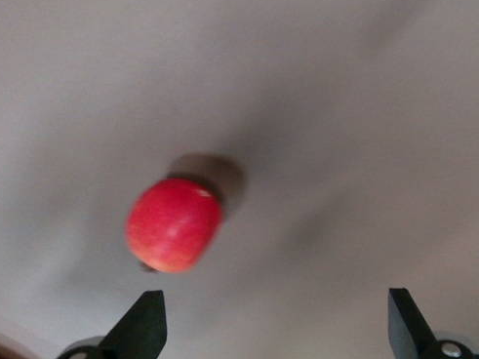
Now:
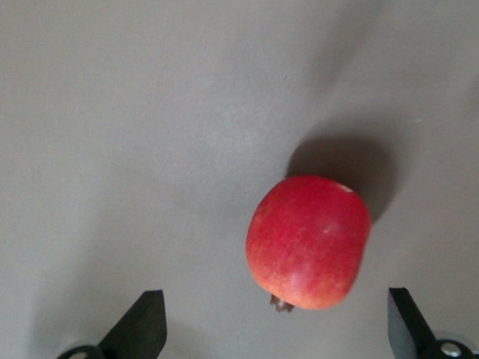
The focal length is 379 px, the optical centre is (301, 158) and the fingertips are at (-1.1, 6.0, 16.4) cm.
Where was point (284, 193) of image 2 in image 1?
[158, 191]
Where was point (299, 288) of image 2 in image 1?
[157, 257]
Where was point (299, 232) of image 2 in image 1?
[163, 220]
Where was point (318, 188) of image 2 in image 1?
[182, 191]
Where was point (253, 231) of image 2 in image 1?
[132, 215]
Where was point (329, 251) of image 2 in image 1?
[181, 235]
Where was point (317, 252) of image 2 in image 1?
[173, 234]
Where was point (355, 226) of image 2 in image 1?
[204, 220]
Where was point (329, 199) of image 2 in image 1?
[188, 200]
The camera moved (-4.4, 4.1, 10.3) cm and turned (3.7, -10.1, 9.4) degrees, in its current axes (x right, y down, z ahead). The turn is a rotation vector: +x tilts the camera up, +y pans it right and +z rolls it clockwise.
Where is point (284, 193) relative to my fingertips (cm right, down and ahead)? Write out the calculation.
Match in image 1: (158, 191)
Lens distortion: small
Corrected for the turn = (158, 191) rotated by (-3.7, 10.1, -9.4) degrees = (238, 230)
Shift in x = 238 − 284 = -46 px
Pixels from centre = 238 − 301 = -63 px
Depth = (focal length × move right − pixels from centre × move ahead) / shift = (379 × (-4.4) − (-63) × 10.3) / (-46) = (-1667.6 − (-648.9)) / (-46) = -1018.7 / (-46) = 22.1 cm
Right of the camera = (x − centre x) × depth / focal length = (284 − 301) × 22.1 / 379 = -1.0 cm
Down from the camera = (y − centre y) × depth / focal length = (193 − 158) × 22.1 / 379 = 2.0 cm
From the fingertips = (right, down, depth) − fingertips = (-1.0, 2.0, 22.1) − (-1.1, 6.0, 16.4) = (0.1, -4.0, 5.7) cm
Between the fingers? no
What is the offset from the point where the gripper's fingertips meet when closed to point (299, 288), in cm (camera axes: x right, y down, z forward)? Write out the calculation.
Match in image 1: (157, 257)
Lens distortion: small
Corrected for the turn = (157, 257) rotated by (-3.7, 10.1, -9.4) degrees = (246, 295)
Shift in x = 246 − 299 = -53 px
Pixels from centre = 246 − 301 = -55 px
Depth = (focal length × move right − pixels from centre × move ahead) / shift = (379 × (-4.4) − (-55) × 10.3) / (-53) = (-1667.6 − (-566.5)) / (-53) = -1101.1 / (-53) = 20.8 cm
Right of the camera = (x − centre x) × depth / focal length = (299 − 301) × 20.8 / 379 = -0.1 cm
Down from the camera = (y − centre y) × depth / focal length = (288 − 158) × 20.8 / 379 = 7.1 cm
From the fingertips = (right, down, depth) − fingertips = (-0.1, 7.1, 20.8) − (-1.1, 6.0, 16.4) = (1.0, 1.1, 4.4) cm
Between the fingers? no
